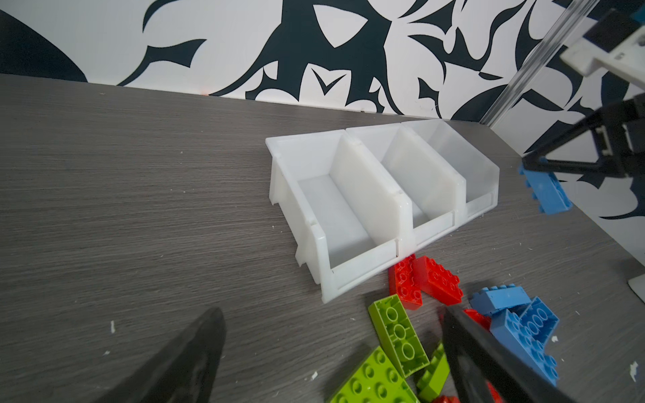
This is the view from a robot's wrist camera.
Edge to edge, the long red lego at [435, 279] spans 1.5 inches.
